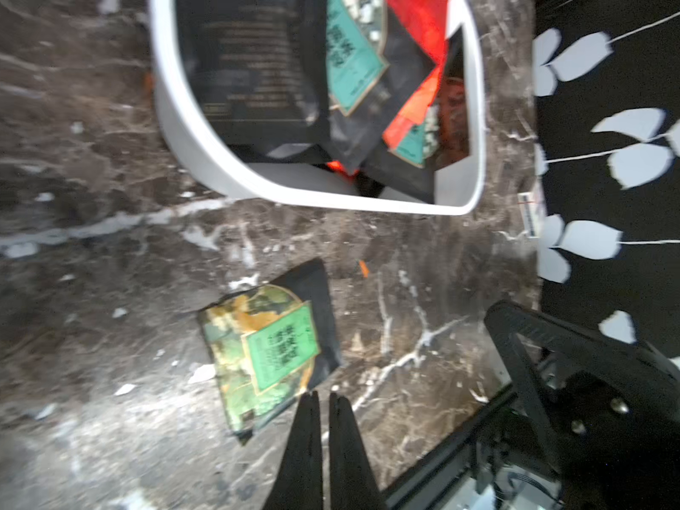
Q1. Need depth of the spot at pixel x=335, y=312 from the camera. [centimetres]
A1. 22 centimetres.

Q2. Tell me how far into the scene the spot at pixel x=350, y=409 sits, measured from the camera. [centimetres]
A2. 9 centimetres.

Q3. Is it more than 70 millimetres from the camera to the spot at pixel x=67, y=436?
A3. Yes.

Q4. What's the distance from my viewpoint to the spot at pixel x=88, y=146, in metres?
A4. 0.12 metres.

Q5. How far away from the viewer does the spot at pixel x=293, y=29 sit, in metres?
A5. 0.13 metres.

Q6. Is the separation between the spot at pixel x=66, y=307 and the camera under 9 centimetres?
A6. No.

